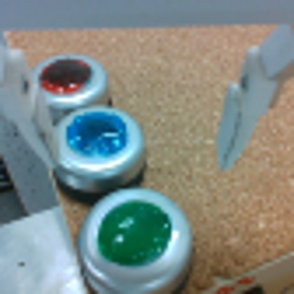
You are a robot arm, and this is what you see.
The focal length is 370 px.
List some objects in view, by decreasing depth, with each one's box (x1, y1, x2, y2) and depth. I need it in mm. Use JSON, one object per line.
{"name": "red push button", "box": [42, 60, 91, 94], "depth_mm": 300}
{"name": "blue push button", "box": [66, 112, 126, 158], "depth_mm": 254}
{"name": "green push button", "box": [98, 200, 172, 266], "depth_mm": 207}

